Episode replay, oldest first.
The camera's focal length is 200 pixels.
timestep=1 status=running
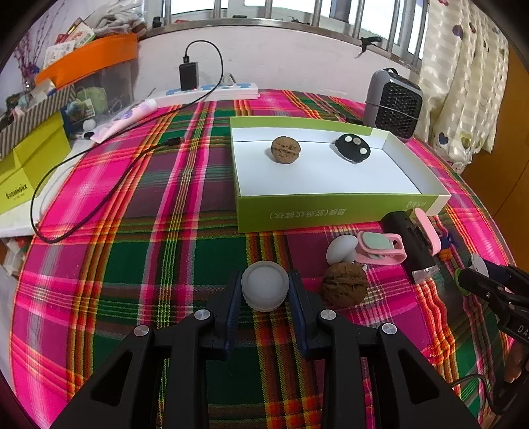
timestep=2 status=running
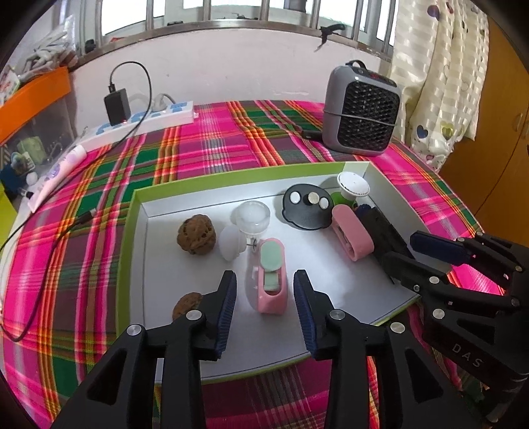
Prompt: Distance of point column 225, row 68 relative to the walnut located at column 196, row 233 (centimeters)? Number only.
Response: 45.9

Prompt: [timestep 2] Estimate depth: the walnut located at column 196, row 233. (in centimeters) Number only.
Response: 13.6

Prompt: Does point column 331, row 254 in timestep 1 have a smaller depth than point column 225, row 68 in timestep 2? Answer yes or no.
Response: yes

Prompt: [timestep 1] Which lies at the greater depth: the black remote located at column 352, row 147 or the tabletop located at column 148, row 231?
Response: black remote

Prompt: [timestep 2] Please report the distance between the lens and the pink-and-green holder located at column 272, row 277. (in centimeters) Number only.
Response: 12.3

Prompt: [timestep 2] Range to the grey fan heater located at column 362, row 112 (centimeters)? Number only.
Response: 21.7

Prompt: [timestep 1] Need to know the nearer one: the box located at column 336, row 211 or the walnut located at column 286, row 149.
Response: box

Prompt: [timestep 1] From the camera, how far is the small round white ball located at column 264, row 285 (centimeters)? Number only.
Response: 10.8

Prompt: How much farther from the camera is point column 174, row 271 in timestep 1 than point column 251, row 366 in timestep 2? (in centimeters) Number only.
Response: 2.5

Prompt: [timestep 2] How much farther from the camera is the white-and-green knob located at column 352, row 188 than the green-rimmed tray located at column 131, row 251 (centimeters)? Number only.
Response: 4.6

